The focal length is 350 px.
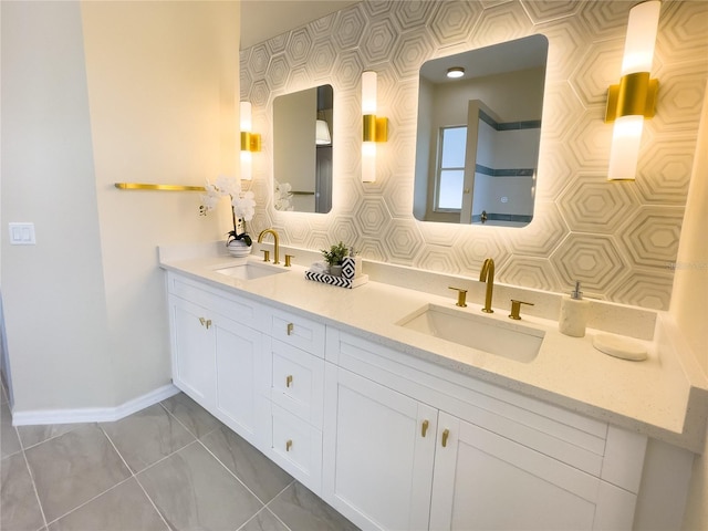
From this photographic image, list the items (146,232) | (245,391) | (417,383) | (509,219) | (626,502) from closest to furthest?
(626,502) < (417,383) < (509,219) < (245,391) < (146,232)

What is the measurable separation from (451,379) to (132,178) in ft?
6.30

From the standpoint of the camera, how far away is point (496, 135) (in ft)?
4.64

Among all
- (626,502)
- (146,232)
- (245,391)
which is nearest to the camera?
(626,502)

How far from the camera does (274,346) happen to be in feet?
4.93

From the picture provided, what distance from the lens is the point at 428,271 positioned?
64.5 inches

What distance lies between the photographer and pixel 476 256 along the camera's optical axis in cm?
152

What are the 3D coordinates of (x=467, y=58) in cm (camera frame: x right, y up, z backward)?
(47, 86, -145)

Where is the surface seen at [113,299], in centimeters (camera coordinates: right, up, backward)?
(-132, -19, -192)

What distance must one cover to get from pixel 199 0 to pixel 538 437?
2.69 m

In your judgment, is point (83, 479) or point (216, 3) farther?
point (216, 3)

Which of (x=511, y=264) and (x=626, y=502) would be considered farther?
(x=511, y=264)

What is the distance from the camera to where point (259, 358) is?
1.59 m

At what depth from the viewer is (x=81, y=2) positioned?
1612 mm

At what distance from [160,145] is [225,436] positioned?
167 cm

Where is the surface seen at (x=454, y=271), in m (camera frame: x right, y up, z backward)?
(0.45, -0.03, -1.59)

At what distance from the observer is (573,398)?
81 centimetres

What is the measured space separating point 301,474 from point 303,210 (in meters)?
1.40

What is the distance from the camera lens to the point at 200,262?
2.15 m

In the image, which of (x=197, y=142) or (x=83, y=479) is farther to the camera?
(x=197, y=142)

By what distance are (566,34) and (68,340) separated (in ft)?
8.86

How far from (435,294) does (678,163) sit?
0.94 meters

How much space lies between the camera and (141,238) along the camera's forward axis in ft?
6.55
